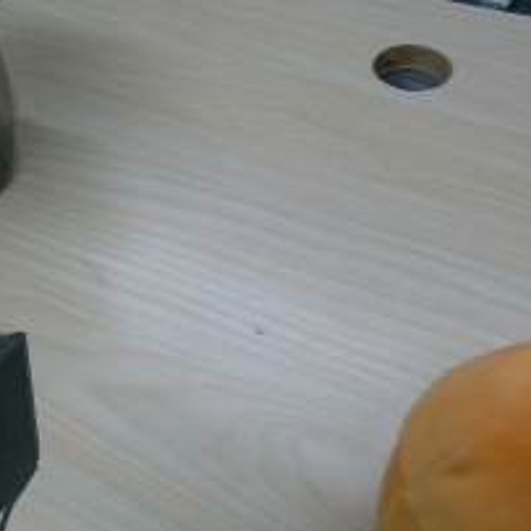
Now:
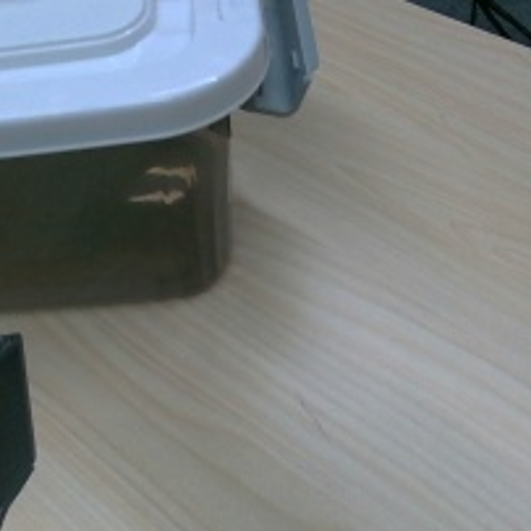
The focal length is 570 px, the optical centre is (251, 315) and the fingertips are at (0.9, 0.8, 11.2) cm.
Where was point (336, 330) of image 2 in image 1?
[114, 204]
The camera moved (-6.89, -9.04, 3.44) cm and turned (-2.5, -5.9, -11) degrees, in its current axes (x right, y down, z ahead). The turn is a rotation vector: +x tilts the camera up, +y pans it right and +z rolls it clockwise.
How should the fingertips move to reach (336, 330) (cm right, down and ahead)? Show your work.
Match in image 1: (114, 204)
Lens distortion: small
Corrected for the turn = (114, 204) rotated by (2.5, 5.9, 11) degrees = (199, 162)
Disparity in y = 162 - 330 = -168 px
Pixels from centre = 162 - 315 = -153 px
Depth = (focal length · move down - pixels from centre · move ahead) / disparity = (570 · (-9.04) - (-153) · 3.44) / (-168) = (-5152.8 - (-526.32)) / (-168) = -4626.48 / (-168) = 27.5 cm
Right of the camera = (x - centre x) · depth / focal length = (336 - 251) · 27.5 / 570 = 4.1 cm
Down from the camera = (y - centre y) · depth / focal length = (330 - 315) · 27.5 / 570 = 0.7 cm
Offset = (right, down, depth) - fingertips = (4.1, 0.7, 27.5) - (0.9, 0.8, 11.2) = (3.2, -0.1, 16.3) cm
Between the fingers? no
